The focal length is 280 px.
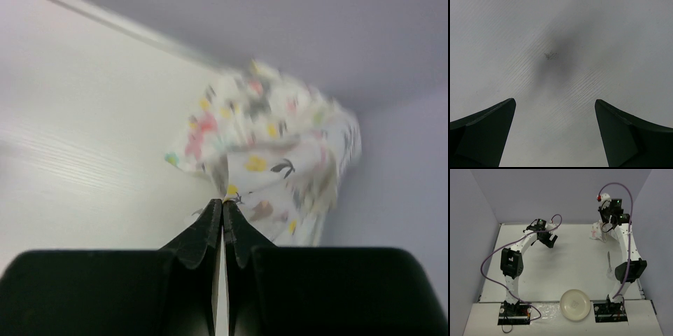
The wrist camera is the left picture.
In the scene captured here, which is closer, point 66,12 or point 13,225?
point 13,225

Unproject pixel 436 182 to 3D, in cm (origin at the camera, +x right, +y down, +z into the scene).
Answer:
(32.1, 2.3, 40.7)

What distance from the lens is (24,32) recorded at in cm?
43.9

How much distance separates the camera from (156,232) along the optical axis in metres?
0.442

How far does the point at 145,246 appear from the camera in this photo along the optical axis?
43.2cm

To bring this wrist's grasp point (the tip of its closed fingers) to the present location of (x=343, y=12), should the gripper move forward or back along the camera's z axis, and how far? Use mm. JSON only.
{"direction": "forward", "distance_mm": 170}

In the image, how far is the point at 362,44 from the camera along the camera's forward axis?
14.10 inches

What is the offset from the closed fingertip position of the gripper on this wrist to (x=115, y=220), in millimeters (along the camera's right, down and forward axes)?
(-164, 63, 277)

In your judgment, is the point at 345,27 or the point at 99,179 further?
the point at 99,179

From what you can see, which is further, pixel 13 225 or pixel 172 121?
pixel 172 121

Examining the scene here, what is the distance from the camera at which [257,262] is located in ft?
0.106

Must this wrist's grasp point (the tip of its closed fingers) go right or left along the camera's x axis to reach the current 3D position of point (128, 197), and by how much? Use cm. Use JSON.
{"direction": "left", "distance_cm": 14.8}

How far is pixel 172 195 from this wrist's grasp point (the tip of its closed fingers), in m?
0.322

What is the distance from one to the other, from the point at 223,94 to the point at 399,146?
13.11 inches

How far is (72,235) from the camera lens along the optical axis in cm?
40.5

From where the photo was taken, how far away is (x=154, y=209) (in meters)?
0.446

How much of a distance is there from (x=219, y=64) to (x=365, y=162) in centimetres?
35.5

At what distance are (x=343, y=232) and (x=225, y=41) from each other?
417mm

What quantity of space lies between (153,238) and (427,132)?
18.82 inches

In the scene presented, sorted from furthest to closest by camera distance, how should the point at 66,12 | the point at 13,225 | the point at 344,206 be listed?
the point at 344,206 → the point at 66,12 → the point at 13,225

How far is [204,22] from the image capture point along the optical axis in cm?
41.0

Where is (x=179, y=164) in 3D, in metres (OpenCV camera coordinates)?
(-0.071, -0.005, 0.471)

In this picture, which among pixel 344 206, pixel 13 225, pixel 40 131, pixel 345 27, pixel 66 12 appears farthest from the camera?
pixel 344 206

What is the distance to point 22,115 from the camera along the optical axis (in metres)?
0.416

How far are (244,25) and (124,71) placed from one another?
22.0 centimetres

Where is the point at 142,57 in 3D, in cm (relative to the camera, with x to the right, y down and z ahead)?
(-14.1, -19.6, 48.9)

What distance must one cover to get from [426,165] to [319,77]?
0.724 feet
